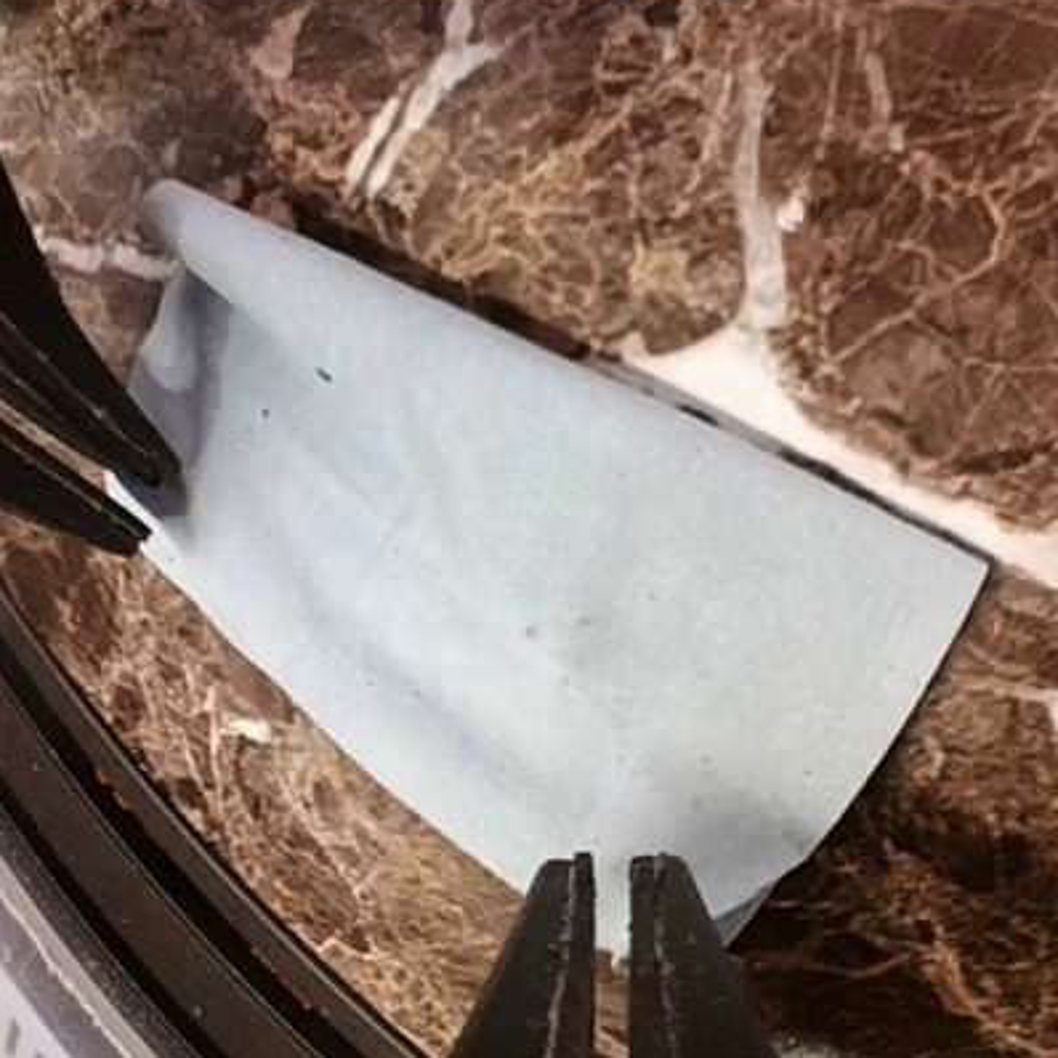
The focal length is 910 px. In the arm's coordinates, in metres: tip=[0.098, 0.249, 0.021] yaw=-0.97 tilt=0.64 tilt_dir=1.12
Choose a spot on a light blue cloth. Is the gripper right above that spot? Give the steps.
Light blue cloth: pixel (594, 628)
Where the gripper would land: (653, 851)
Error right in the picture ≈ -0.007 m
Error up in the picture ≈ 0.029 m
Picture right, in the arm's axes = (cos(yaw), sin(yaw)) = (cos(-0.97), sin(-0.97)) = (0.565, -0.825)
Picture up, in the arm's axes = (-sin(yaw), cos(yaw)) = (0.825, 0.565)
Move = error right × picture right + error up × picture up = -0.007 × (0.565, -0.825) + 0.029 × (0.825, 0.565) = (0.020, 0.022) m
New position = tip + move = (0.098, 0.249) + (0.020, 0.022) = (0.118, 0.271) m
Length of the move = √(0.020² + 0.022²) = 0.030 m
Lined up (within 0.02 m)? 0.030 ≥ 0.02, so no
